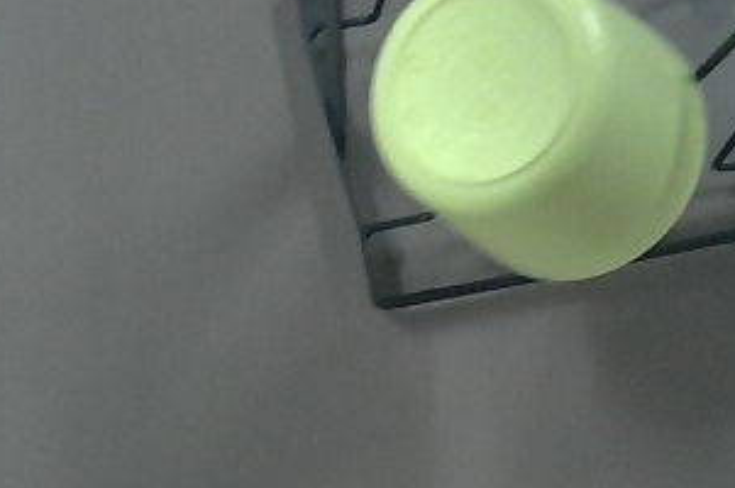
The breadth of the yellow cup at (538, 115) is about 6.2 cm.
